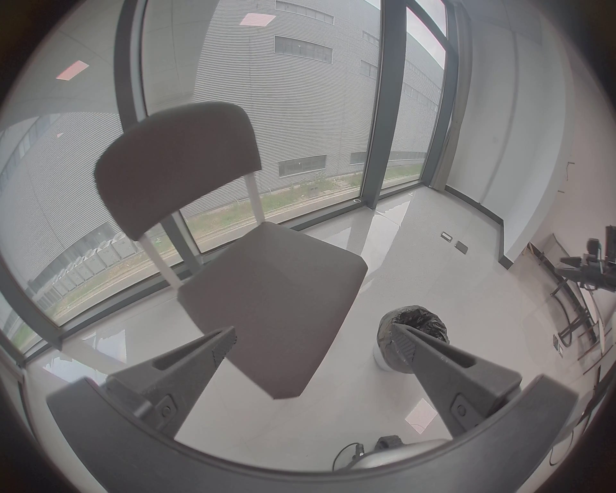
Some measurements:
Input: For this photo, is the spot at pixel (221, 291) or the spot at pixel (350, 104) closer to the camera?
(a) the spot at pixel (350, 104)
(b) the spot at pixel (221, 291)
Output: (b)
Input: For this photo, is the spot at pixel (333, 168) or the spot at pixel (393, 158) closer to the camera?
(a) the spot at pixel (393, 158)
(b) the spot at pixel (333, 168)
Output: (b)
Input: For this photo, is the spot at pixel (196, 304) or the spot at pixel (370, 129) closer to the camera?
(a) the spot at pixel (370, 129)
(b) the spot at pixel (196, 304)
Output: (b)
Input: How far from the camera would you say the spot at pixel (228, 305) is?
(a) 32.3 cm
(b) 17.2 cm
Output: (a)
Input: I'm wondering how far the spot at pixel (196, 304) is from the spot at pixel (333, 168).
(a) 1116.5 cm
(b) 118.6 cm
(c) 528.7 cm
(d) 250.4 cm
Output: (b)
